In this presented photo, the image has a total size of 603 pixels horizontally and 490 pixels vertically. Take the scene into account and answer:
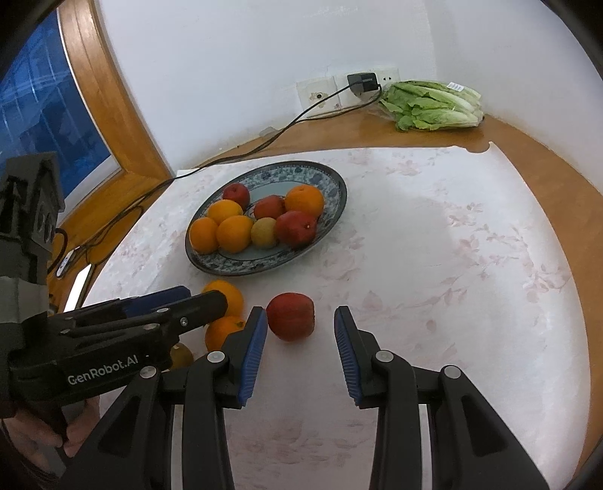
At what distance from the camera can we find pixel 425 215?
18.8 cm

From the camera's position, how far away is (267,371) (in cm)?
13.8

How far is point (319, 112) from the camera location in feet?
1.49

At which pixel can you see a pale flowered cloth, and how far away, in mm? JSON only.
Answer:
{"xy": [433, 233], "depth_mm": 173}

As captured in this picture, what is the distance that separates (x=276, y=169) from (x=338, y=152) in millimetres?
98

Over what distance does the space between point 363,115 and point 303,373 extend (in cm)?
47.1

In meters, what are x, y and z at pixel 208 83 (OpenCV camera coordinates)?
(-0.190, -0.345, 0.352)

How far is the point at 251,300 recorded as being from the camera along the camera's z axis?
17.9 cm

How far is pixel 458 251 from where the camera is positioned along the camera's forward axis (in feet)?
0.51

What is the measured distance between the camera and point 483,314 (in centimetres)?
11.7

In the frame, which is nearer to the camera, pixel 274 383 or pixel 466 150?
pixel 274 383

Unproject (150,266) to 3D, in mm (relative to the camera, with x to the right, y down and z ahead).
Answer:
(-190, 17, 248)

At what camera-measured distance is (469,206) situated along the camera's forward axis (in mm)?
179

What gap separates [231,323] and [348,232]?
0.12 meters

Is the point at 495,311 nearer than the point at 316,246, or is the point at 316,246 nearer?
the point at 495,311

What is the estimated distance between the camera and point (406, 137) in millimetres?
311

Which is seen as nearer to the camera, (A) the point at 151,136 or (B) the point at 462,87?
(B) the point at 462,87

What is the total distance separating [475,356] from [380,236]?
122 mm

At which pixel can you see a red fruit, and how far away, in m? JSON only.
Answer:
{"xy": [291, 316], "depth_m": 0.133}

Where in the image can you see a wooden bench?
(557, 181)
